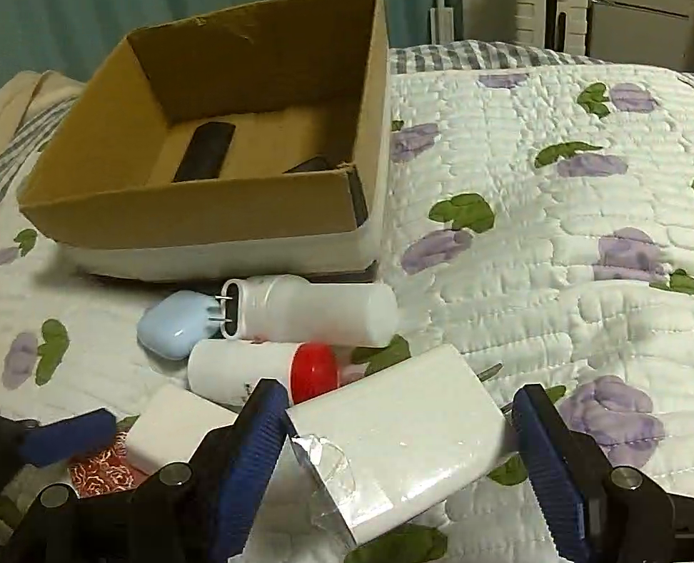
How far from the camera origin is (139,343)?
0.825ft

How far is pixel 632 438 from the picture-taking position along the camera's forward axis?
12.1 cm

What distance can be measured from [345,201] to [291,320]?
0.228 feet

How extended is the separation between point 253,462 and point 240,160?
11.59 inches

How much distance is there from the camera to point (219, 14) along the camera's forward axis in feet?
0.94

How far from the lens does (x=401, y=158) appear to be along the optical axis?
310 mm

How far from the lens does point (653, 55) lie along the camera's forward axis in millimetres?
1180

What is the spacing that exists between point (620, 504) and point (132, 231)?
0.24 m

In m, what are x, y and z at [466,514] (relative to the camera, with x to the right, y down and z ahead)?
(0.041, 0.084, 0.138)

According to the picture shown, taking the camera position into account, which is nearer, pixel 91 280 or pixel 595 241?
pixel 595 241

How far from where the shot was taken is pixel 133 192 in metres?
0.20

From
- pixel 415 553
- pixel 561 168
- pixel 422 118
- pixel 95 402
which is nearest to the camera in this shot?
pixel 415 553

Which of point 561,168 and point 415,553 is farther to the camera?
point 561,168

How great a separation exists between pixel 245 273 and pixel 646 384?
8.34 inches

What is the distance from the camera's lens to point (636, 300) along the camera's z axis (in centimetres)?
16.9

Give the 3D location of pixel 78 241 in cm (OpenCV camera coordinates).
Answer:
(-16.8, -2.4, 23.7)

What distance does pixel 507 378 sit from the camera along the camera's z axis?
176 mm

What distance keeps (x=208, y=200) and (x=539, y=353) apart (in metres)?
0.17

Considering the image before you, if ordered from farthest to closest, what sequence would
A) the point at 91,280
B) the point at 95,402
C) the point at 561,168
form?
the point at 91,280 > the point at 561,168 > the point at 95,402

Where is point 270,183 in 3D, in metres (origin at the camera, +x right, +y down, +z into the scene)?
(-0.034, -0.043, 0.188)

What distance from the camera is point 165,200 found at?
0.656ft

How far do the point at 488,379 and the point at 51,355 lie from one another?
261mm

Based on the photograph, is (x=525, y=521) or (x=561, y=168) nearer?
(x=525, y=521)
